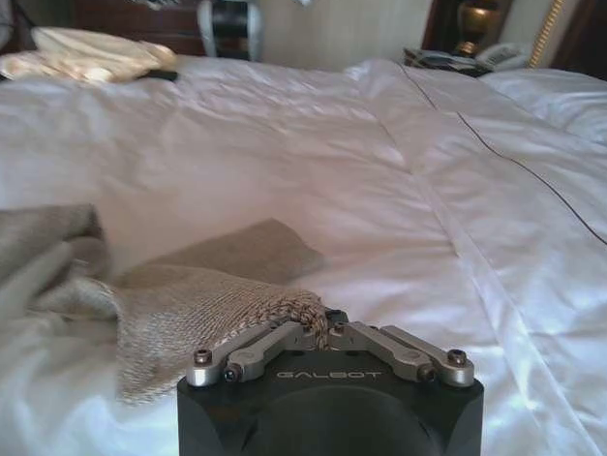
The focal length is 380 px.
Of the surface at (593, 407) and the surface at (581, 278), the camera is farther from the surface at (581, 278).
Of the surface at (370, 230) and the surface at (323, 280), the camera is farther from the surface at (370, 230).
Of the surface at (328, 158) and the surface at (394, 252), the camera is farther from the surface at (328, 158).
The surface at (512, 86) lies at roughly 147cm from the camera.
Between the surface at (328, 158) and the surface at (394, 252), the distance is 31cm.
A string stretched from the surface at (512, 86) to the surface at (370, 230) would measure 126cm.
Going straight from the surface at (593, 407) to the surface at (581, 278) covers 17cm.
